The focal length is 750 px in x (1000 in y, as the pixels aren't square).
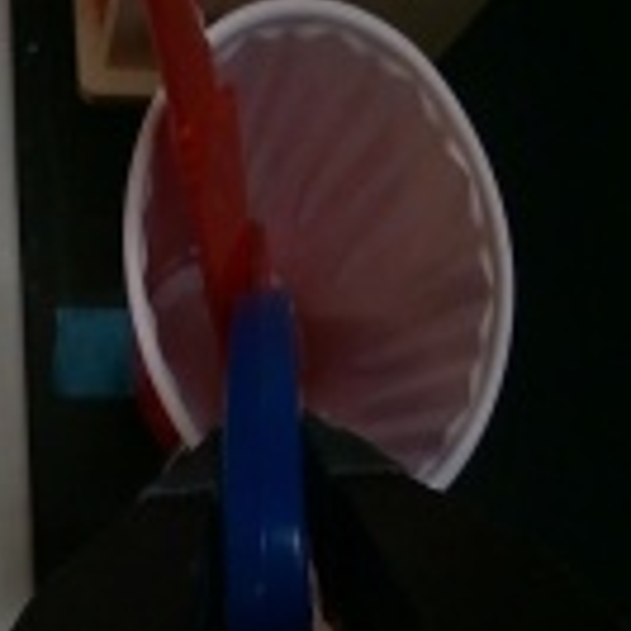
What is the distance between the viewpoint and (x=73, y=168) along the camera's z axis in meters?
0.239

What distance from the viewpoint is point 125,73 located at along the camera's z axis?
0.246 metres

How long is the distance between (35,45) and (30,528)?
0.392 feet

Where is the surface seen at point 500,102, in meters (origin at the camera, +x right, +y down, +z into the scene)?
(0.080, -0.070, 0.342)

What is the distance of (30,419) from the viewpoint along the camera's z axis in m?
0.217

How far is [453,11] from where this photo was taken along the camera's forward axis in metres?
0.298

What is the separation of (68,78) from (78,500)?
0.105 metres

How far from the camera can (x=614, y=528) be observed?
31.7cm

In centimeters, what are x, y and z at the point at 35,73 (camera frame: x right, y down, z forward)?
(-9.2, -6.0, 24.0)

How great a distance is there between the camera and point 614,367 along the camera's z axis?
335mm

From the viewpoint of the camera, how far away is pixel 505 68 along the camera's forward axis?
347 mm

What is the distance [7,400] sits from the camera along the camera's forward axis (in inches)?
8.48

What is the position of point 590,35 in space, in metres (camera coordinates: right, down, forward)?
(0.130, -0.099, 0.375)

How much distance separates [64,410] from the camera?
0.728 ft
